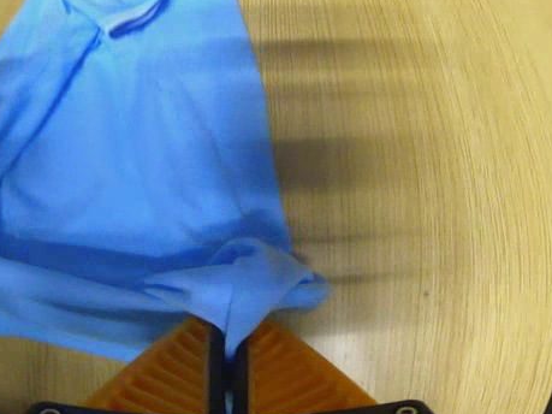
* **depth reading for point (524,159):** 20.4 centimetres
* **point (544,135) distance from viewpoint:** 20.6 centimetres
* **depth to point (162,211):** 19.6 centimetres
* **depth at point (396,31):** 22.4 centimetres
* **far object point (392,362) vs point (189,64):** point (189,64)
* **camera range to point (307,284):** 18.5 centimetres
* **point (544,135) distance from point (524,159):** 2.9 centimetres
